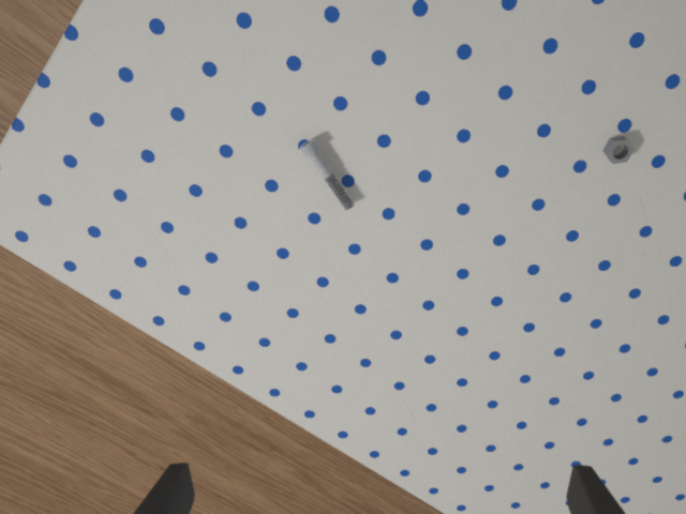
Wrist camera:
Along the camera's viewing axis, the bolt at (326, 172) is 383 millimetres out.
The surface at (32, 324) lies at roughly 1266 millimetres from the camera.
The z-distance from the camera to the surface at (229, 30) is 353 millimetres.
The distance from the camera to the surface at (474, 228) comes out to 408 millimetres.
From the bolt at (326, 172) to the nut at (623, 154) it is 204 millimetres.
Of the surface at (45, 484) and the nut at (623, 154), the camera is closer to the nut at (623, 154).
